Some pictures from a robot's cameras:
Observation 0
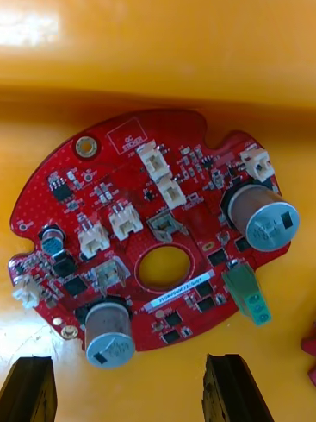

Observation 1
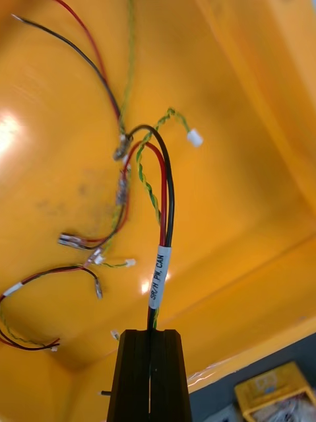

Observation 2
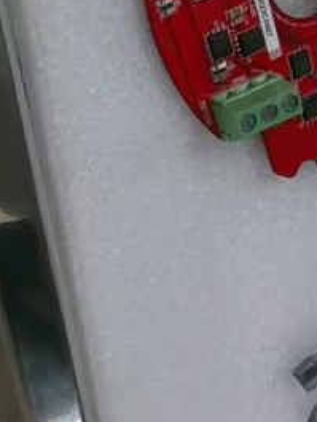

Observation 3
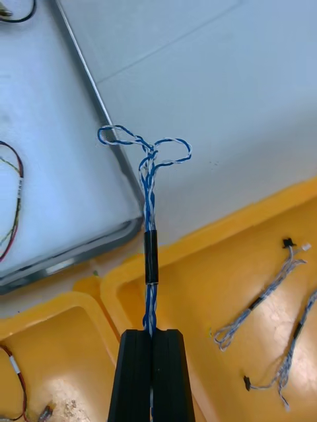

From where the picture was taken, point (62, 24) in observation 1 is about 158mm away.
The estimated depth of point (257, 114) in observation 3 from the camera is 284mm.
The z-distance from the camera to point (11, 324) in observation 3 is 252mm.
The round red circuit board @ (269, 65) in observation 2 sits 158mm from the camera.
